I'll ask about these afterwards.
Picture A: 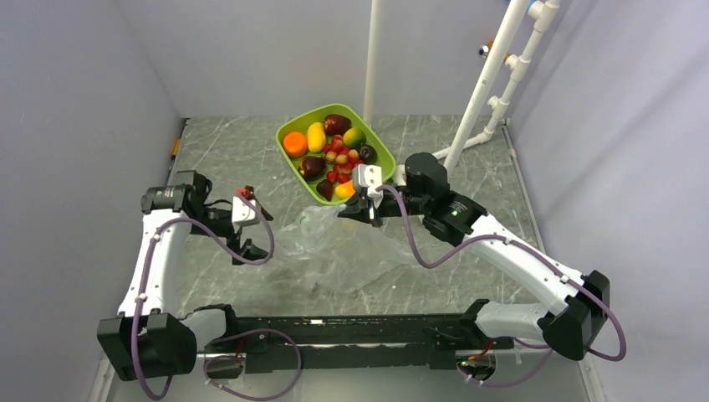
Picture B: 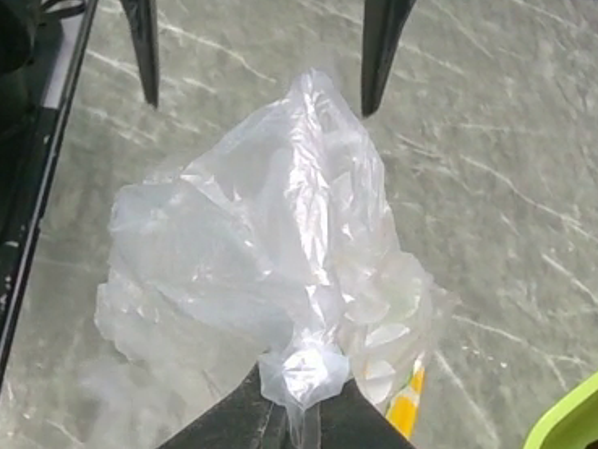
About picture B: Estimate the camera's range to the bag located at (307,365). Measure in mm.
The depth is 116 mm.
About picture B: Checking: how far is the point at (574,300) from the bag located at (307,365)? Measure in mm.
Best guess: 452 mm.
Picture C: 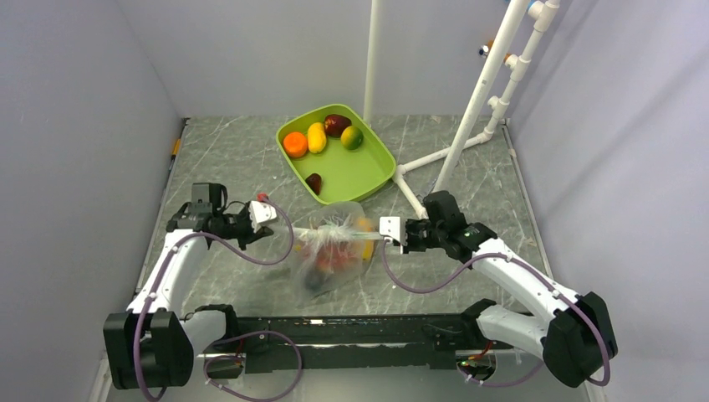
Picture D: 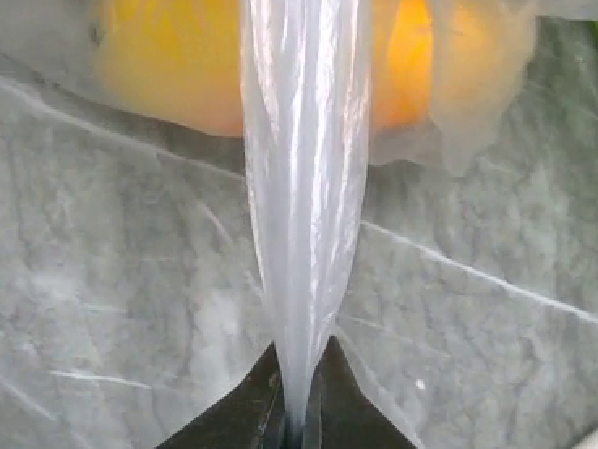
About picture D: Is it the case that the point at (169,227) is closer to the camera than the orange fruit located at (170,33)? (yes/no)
no
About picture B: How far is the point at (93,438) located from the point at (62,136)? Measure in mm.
Approximately 222 mm.
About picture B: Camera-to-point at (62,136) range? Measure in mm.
Roughly 518 mm from the viewpoint.
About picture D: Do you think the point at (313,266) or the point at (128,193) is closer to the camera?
The point at (313,266) is closer to the camera.
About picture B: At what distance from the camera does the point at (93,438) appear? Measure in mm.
411 mm from the camera.
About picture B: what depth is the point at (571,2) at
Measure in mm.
703 mm.
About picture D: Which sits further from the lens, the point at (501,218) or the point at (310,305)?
It would be the point at (501,218).
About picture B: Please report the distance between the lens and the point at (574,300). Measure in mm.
Roughly 517 mm.
